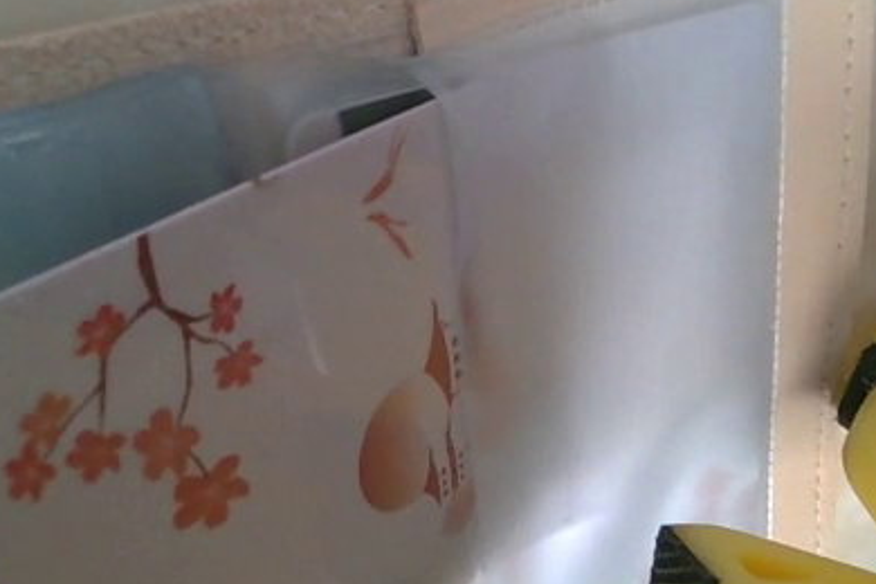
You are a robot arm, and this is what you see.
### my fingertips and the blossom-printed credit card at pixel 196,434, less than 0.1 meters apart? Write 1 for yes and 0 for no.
1

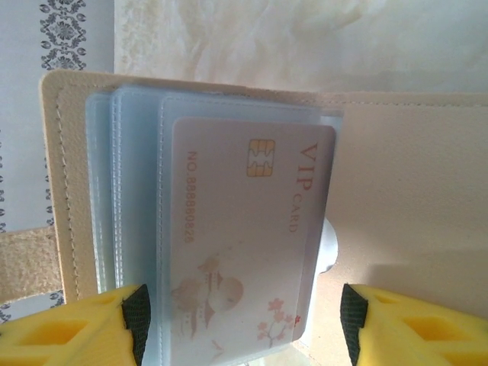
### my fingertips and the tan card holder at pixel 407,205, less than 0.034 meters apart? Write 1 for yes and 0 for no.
0

